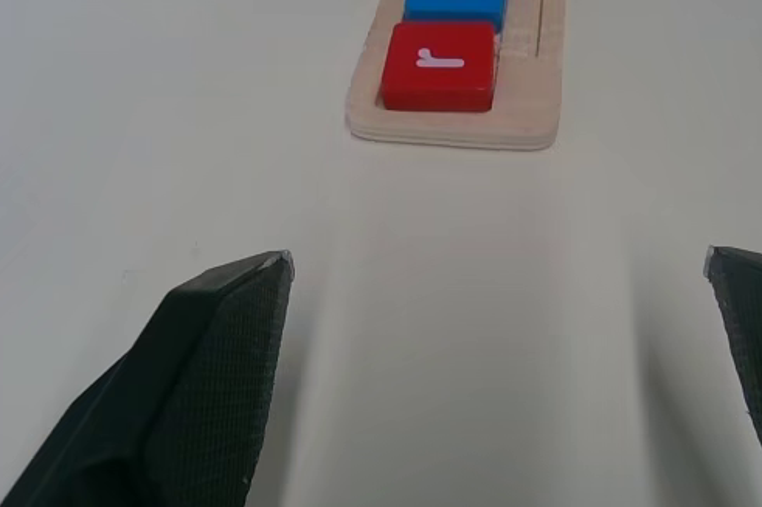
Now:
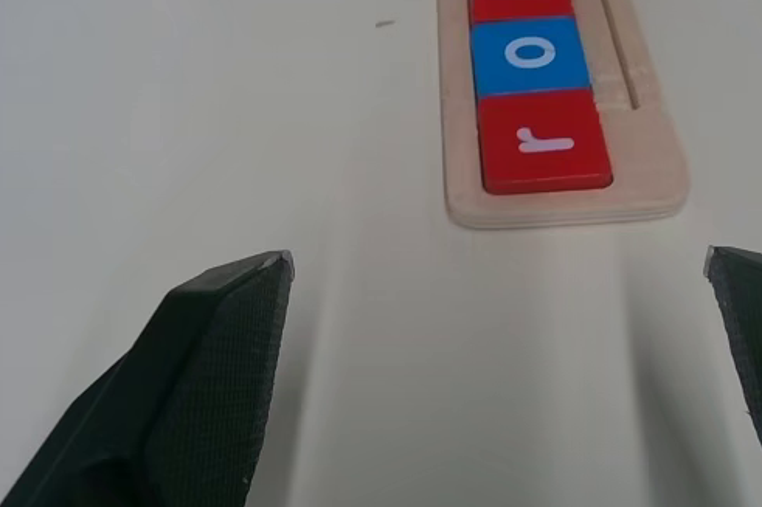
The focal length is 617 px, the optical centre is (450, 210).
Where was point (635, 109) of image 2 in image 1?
[535, 57]
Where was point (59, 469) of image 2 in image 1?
on the gripper
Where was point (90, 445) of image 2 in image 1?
on the gripper
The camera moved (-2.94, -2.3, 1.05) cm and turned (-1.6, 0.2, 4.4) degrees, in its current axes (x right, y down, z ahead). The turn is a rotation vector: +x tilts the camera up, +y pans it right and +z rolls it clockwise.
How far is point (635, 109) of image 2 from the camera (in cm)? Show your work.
Match in image 1: (535, 57)
Lens distortion: small
With the camera's turn undone = (535, 57) rotated by (1.6, -0.2, -4.4) degrees = (521, 33)
Disparity in x = 521 - 635 = -114 px
Pixels from centre = 521 - 450 = 71 px
Depth = (focal length × move right - pixels from centre × move ahead) / disparity = (617 × (-2.94) - 71 × 1.05) / (-114) = (-1813.98 - 74.55) / (-114) = -1888.53 / (-114) = 16.6 cm
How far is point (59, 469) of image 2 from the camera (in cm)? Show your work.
Match in image 1: it moves with the camera, so can't triangulate
Estimated depth ≈ 5.8 cm
